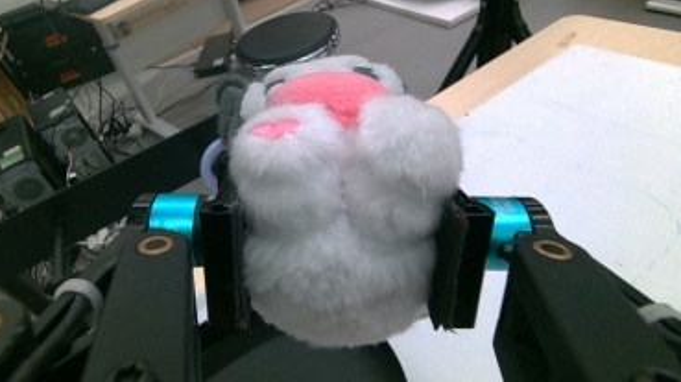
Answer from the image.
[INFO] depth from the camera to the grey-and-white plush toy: 3 inches
